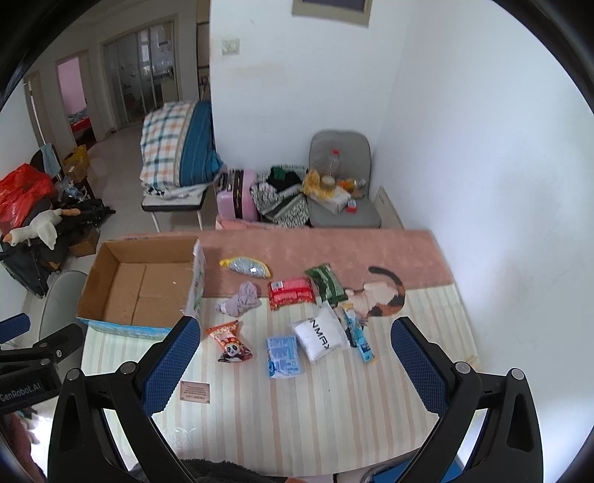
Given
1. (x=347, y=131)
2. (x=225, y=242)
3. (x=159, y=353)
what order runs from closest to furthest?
(x=159, y=353)
(x=225, y=242)
(x=347, y=131)

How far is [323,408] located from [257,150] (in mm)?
1316

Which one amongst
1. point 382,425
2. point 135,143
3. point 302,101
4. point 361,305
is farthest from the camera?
point 135,143

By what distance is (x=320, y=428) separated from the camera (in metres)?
0.39

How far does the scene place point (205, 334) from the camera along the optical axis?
505mm

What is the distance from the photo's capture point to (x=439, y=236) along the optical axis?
2.454 feet

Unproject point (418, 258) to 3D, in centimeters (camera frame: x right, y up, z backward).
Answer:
(42.1, -2.2, -70.7)

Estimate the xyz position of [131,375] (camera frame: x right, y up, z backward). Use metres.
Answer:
(-0.058, -0.044, -0.057)

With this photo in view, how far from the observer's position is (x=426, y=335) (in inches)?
21.11

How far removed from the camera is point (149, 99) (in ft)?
9.44

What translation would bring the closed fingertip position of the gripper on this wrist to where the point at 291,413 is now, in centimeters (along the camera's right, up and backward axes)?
(-1.1, -31.7, -28.1)

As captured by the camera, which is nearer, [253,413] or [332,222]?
[253,413]

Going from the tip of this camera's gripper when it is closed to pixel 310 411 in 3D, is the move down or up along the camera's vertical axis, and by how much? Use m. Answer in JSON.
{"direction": "down", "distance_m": 0.315}

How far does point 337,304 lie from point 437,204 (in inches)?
22.35

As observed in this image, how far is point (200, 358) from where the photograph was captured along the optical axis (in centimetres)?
46.8

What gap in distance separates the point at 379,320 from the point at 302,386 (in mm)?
267

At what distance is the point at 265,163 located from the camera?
1.35 metres

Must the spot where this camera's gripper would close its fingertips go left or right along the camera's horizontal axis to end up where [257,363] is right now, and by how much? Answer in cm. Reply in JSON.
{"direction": "left", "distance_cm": 8.9}

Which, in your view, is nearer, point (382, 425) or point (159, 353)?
point (159, 353)

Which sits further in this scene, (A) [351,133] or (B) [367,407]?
(A) [351,133]

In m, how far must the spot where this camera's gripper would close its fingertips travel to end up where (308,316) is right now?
0.45

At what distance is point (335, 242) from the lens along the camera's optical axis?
718mm

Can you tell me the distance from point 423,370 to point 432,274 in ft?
2.37

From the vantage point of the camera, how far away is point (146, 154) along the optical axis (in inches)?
43.27

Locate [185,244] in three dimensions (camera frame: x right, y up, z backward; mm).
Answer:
(-294, 19, -562)

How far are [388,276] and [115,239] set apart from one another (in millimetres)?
827

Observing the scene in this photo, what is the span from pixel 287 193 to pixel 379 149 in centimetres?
62.0
